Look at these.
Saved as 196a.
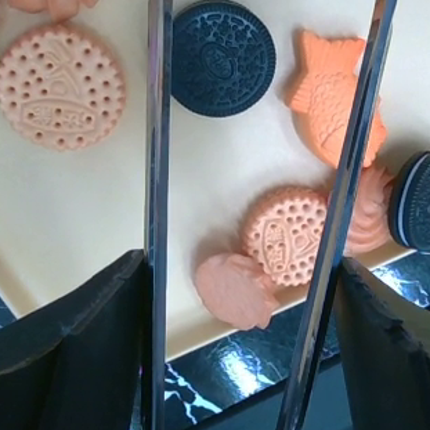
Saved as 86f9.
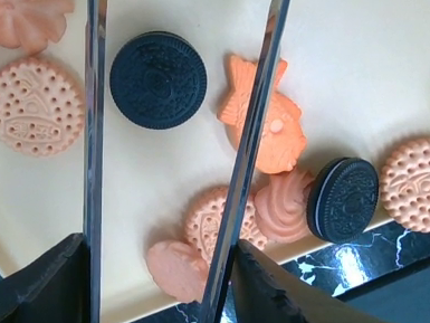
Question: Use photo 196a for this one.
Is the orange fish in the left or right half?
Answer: Right.

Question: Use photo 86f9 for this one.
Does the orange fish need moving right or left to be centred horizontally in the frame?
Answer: Left.

